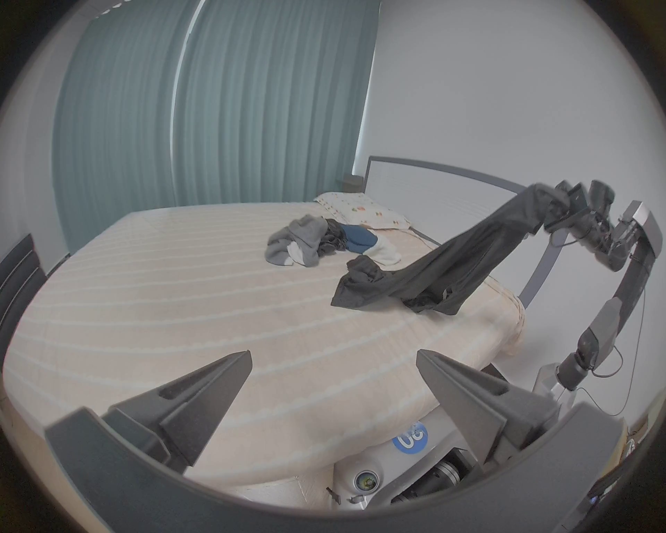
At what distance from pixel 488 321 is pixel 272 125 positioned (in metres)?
1.865

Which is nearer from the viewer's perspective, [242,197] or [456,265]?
[456,265]

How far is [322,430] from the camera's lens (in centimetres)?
20.9

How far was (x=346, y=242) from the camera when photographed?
728 mm

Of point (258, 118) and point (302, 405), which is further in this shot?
point (258, 118)

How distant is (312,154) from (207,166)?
93.7 cm

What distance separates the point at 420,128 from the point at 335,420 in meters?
1.432

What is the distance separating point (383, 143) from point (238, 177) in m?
1.258

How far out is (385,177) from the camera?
1.256 m

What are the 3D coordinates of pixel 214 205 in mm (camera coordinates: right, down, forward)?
(-823, -423, 1095)

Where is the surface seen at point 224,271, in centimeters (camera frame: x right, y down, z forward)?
(-32.5, 1.6, 49.5)

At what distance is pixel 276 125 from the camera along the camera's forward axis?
125.1 cm

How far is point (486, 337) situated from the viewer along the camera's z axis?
1.278ft

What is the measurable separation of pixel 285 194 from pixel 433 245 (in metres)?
1.348

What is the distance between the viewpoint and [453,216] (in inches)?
31.79

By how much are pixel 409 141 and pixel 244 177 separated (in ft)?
4.437

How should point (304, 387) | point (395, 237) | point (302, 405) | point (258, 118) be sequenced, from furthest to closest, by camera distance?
point (258, 118)
point (395, 237)
point (304, 387)
point (302, 405)

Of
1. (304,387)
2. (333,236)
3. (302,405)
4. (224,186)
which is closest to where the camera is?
(302,405)

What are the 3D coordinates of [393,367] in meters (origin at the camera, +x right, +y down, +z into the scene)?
(0.122, 0.200, 0.312)

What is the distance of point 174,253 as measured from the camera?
52.9 centimetres

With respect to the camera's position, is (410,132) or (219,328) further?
(410,132)

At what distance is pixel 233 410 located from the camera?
0.207m

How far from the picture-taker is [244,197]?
4.848 feet
